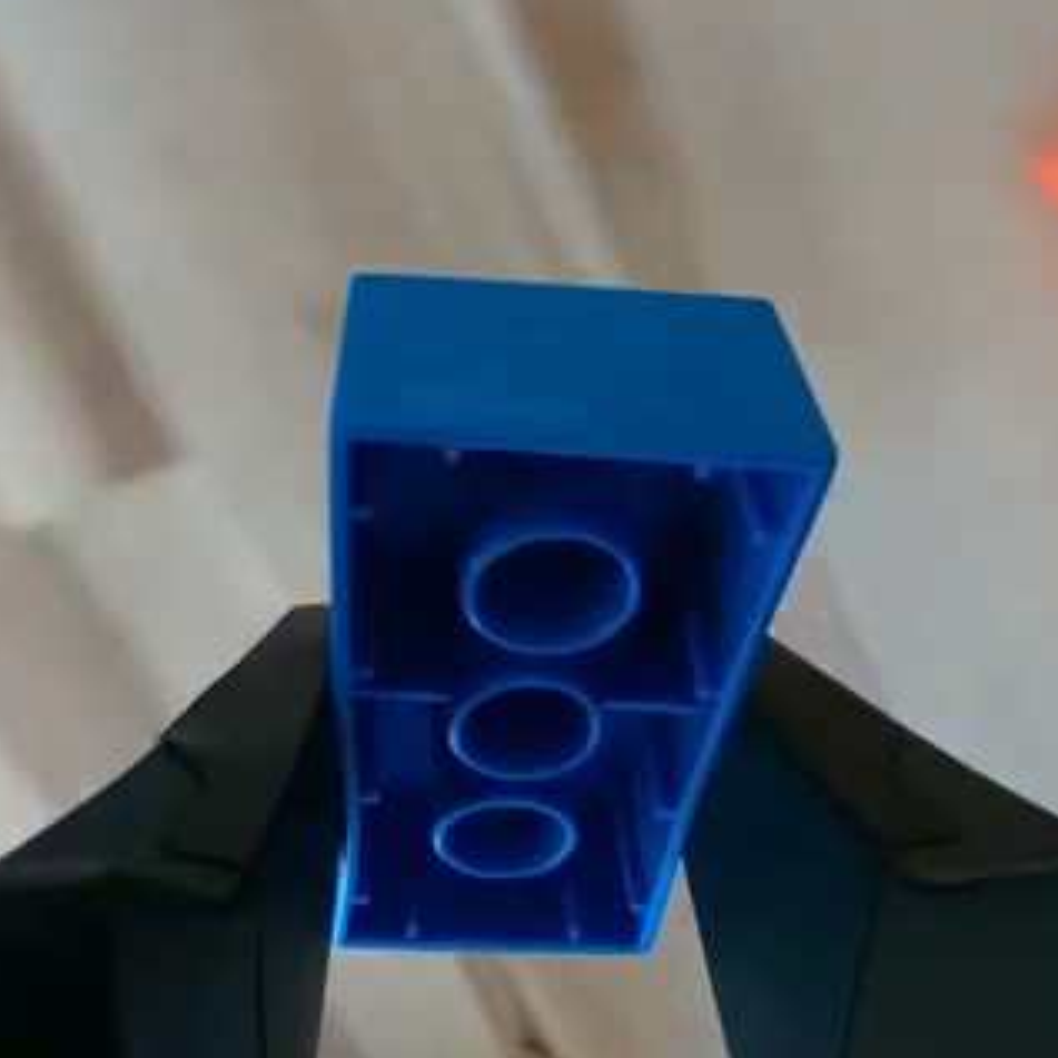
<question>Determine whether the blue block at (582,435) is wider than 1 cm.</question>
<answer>Yes.</answer>
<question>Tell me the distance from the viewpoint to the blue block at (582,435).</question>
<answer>66 mm or so.</answer>
